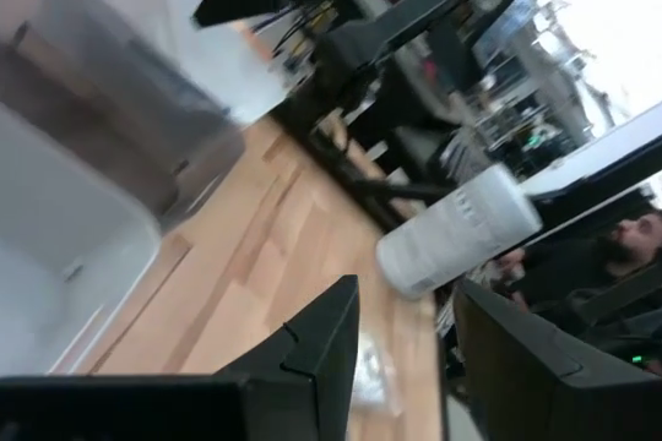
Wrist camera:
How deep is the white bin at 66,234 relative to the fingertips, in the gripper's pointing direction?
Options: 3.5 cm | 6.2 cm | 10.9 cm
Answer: 10.9 cm
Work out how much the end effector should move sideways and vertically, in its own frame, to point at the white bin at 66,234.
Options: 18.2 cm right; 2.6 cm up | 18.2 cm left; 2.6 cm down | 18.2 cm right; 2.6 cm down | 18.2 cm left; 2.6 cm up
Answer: 18.2 cm left; 2.6 cm down
